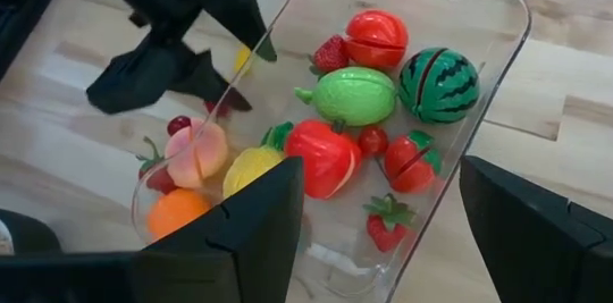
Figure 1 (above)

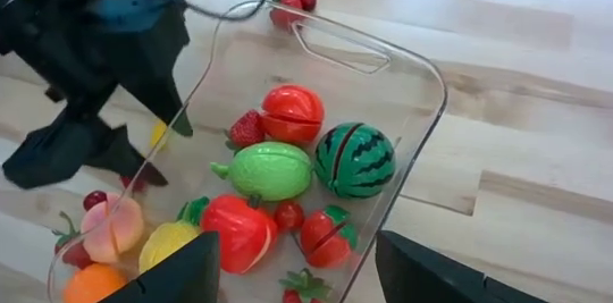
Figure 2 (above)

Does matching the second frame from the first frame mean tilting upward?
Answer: Yes
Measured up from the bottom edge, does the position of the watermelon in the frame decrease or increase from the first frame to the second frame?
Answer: Decrease
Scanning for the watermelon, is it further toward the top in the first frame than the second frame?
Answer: Yes
